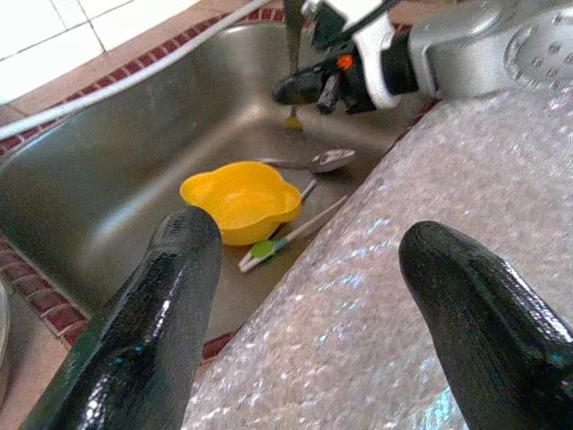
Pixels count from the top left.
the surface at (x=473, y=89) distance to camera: 25.3 centimeters
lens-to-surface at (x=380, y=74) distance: 27.7 centimeters
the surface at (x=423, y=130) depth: 24.6 centimeters
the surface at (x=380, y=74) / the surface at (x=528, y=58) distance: 9.7 centimeters
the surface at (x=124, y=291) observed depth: 6.4 centimeters
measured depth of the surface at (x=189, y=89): 47.2 centimeters
